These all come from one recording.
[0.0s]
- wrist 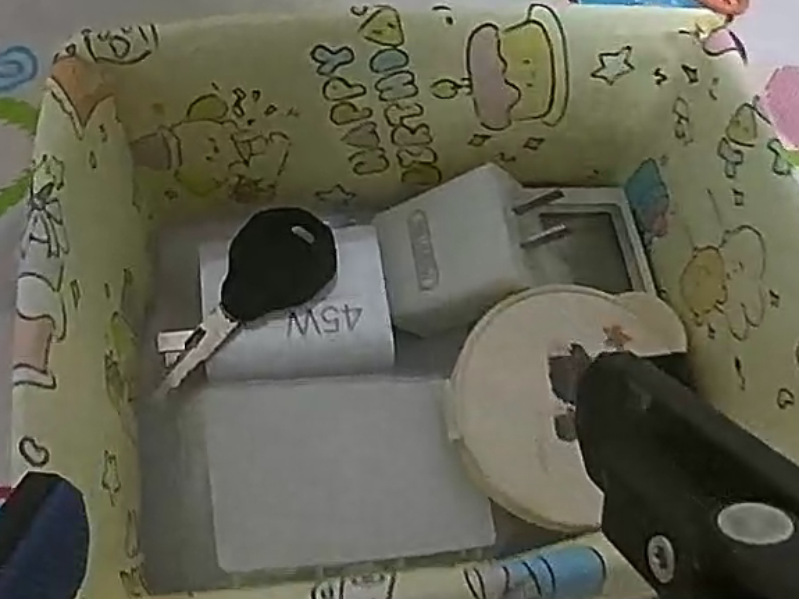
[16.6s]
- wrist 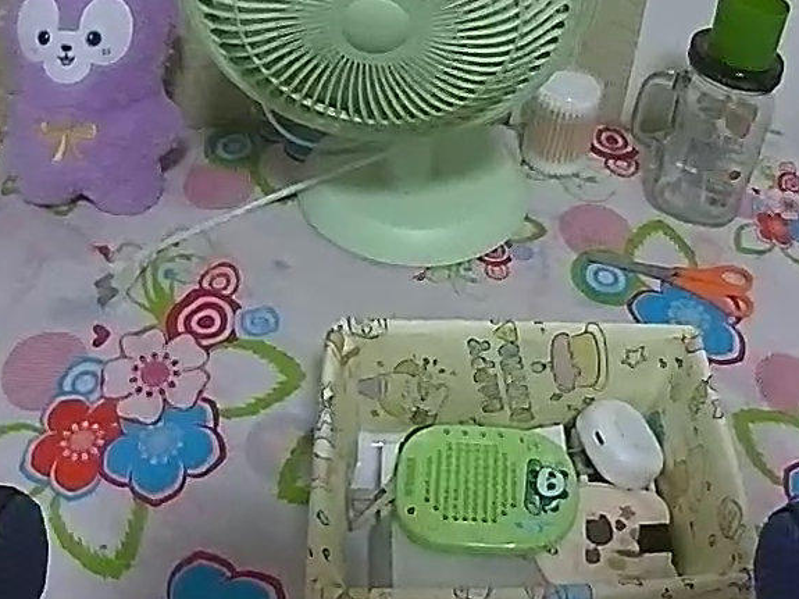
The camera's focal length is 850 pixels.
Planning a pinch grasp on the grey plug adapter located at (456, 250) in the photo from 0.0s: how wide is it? I'd put it at 1.8 inches.
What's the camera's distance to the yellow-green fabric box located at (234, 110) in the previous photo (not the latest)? It's about 9.5 inches away.
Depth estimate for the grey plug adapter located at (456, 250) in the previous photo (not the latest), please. Close to 10.2 inches.
